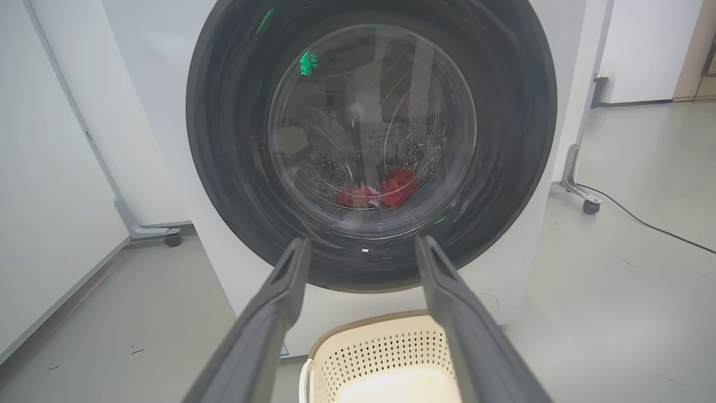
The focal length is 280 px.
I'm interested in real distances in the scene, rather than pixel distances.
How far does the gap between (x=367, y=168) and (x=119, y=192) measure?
0.976 metres

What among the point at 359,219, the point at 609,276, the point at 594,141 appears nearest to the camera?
the point at 359,219

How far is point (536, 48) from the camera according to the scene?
0.935 ft

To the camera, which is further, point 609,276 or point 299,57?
point 609,276

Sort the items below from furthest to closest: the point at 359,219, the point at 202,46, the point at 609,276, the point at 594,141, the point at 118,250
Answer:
the point at 594,141 > the point at 118,250 > the point at 609,276 > the point at 359,219 > the point at 202,46

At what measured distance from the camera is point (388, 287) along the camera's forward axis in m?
0.433

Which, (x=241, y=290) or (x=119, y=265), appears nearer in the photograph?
(x=241, y=290)

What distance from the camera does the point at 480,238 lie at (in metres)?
0.391

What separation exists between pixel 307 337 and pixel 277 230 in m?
0.261

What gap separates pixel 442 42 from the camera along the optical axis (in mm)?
313

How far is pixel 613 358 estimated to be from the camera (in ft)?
1.638

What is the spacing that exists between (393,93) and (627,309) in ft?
2.380

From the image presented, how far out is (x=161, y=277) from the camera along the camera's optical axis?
34.14 inches

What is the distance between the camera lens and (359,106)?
399 mm

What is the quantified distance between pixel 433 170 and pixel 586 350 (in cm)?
48.7

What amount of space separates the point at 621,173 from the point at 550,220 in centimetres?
65.9

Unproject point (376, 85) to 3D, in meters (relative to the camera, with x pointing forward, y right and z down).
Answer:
(0.379, 0.031, -0.156)

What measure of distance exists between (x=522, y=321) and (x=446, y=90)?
1.769ft

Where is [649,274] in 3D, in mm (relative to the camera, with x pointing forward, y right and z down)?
(678, 777, 201)

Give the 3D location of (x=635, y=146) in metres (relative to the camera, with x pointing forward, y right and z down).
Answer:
(1.501, 1.631, -0.298)

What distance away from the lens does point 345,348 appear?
482 millimetres

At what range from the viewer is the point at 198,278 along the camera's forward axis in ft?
2.778
